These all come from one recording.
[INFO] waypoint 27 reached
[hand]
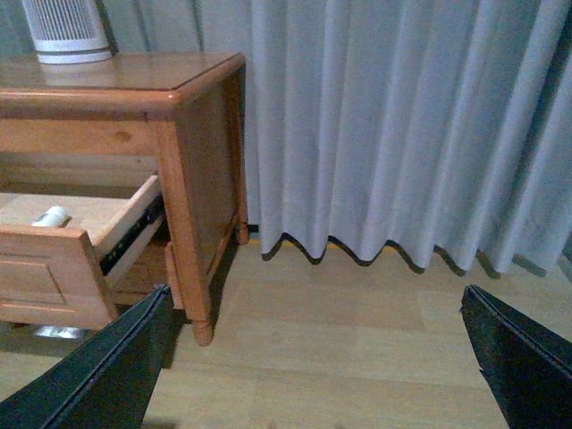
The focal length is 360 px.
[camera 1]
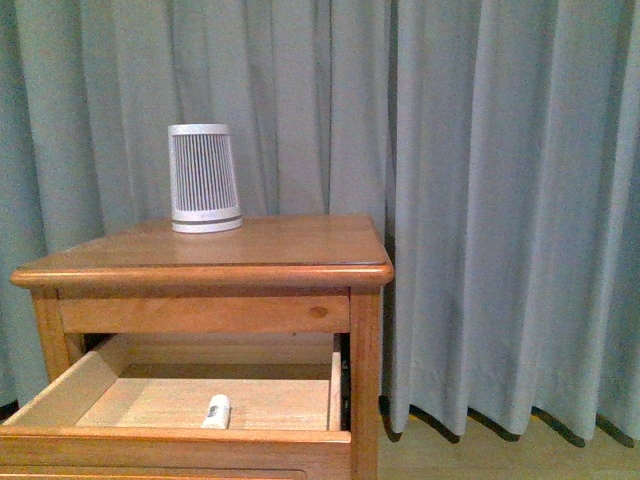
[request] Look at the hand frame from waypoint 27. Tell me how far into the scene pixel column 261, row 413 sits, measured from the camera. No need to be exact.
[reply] Roughly 62cm.
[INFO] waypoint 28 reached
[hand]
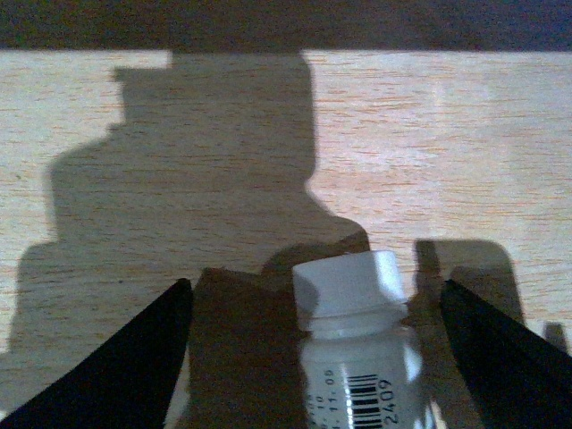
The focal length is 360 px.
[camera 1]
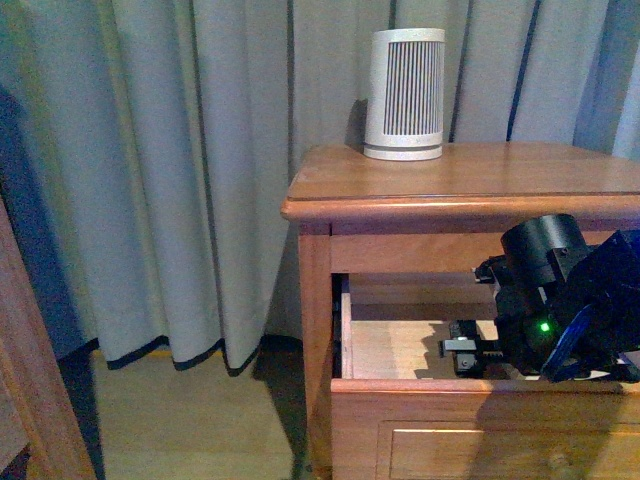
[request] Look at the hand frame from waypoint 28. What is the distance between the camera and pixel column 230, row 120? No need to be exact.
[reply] The depth is 12cm.
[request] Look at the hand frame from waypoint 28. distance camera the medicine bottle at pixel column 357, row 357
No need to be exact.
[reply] Close to 8cm.
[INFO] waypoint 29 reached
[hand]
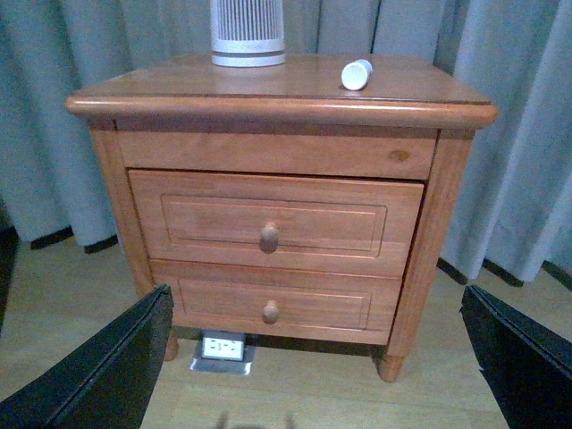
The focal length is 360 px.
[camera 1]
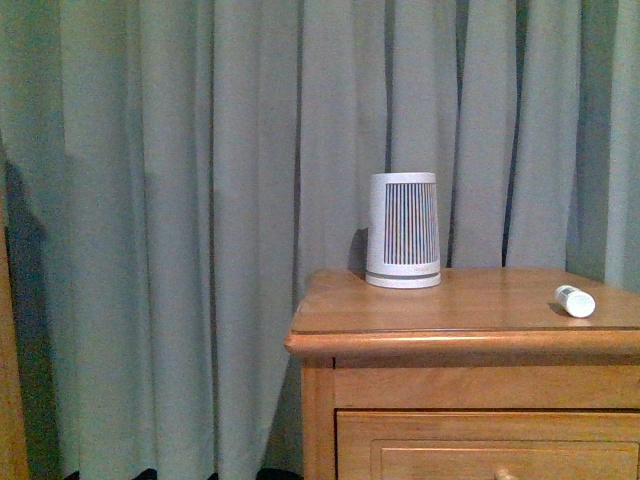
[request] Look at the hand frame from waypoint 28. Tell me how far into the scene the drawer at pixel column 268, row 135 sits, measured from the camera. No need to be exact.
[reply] Close to 12cm.
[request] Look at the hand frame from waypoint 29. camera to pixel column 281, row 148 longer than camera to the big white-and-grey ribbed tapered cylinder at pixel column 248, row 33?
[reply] No.
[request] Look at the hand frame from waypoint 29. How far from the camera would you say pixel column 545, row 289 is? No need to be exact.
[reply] Maybe 85cm.
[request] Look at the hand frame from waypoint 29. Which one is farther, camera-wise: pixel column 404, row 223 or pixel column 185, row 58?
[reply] The more distant is pixel column 185, row 58.
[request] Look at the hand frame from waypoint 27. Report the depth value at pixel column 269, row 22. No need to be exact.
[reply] I'd say 63cm.
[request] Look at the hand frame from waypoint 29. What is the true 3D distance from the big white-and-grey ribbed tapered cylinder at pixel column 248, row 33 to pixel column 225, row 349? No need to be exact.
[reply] I get 56cm.
